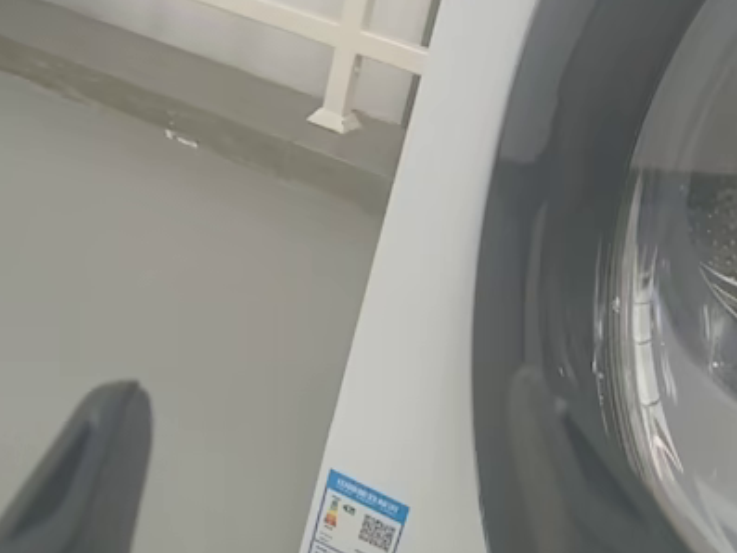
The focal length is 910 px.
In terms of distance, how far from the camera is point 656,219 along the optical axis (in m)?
0.509

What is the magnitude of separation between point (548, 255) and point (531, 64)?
10.9 centimetres

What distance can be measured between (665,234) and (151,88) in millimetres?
1057

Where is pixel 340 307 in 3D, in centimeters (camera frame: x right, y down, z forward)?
(-3.3, 3.6, 109.9)

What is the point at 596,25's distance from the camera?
45.2 cm

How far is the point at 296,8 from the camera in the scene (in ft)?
4.426

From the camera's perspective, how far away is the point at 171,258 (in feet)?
3.618

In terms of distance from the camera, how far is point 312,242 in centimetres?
120.5

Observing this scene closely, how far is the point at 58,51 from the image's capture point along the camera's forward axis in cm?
143.2

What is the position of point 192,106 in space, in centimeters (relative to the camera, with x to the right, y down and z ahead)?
(-26.7, -25.7, 138.1)

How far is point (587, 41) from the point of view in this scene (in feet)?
1.499

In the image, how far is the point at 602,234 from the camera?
51.0 cm

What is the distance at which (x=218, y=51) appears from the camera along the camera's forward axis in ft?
4.804

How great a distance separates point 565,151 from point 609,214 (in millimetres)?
46

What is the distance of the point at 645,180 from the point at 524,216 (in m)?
0.067

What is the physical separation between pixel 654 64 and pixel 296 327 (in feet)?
2.126

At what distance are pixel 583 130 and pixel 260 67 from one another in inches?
41.21

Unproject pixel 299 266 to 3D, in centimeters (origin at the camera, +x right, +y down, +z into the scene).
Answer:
(-8.6, -1.3, 115.0)
